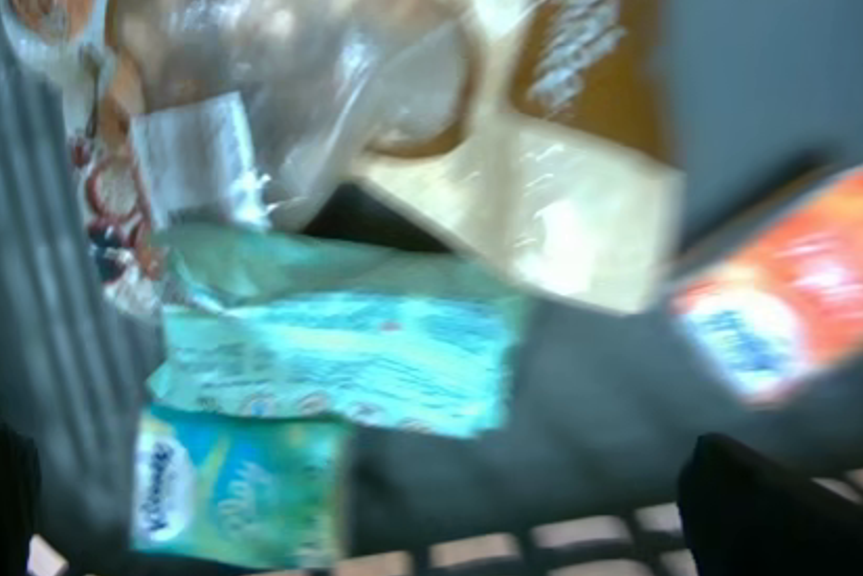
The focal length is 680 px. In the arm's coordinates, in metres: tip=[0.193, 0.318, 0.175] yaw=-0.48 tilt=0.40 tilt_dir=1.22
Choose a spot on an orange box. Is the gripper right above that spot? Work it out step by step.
Orange box: at (824, 273)
Where the gripper would land: (372, 304)
Error right in the image ≈ 0.150 m
Error up in the image ≈ 0.011 m
Image right, in the arm's axes = (cos(yaw), sin(yaw)) = (cos(-0.48), sin(-0.48)) = (0.887, -0.462)
Image up, in the arm's axes = (-sin(yaw), cos(yaw)) = (0.462, 0.887)
Move = error right × image right + error up × image up = 0.150 × (0.887, -0.462) + 0.011 × (0.462, 0.887) = (0.138, -0.060) m
Goal = tip + move = (0.193, 0.318) + (0.138, -0.060) = (0.331, 0.258) m
Distance to move = √(0.138² + (-0.060)²) = 0.150 m
Lined up (within 0.02 m)? 0.150 ≥ 0.02, so no
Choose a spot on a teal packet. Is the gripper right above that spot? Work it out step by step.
Teal packet: at (334, 338)
Where the gripper would land: (372, 304)
Error right in the image ≈ -0.013 m
Error up in the image ≈ -0.012 m
Image right, in the arm's axes = (cos(yaw), sin(yaw)) = (cos(-0.48), sin(-0.48)) = (0.887, -0.462)
Image up, in the arm's axes = (-sin(yaw), cos(yaw)) = (0.462, 0.887)
Move = error right × image right + error up × image up = -0.013 × (0.887, -0.462) + (-0.012) × (0.462, 0.887) = (-0.017, -0.005) m
Goal = tip + move = (0.193, 0.318) + (-0.017, -0.005) = (0.176, 0.313) m
Distance to move = √((-0.017)² + (-0.005)²) = 0.018 m
Lined up (within 0.02 m)? 0.018 < 0.02, so yes
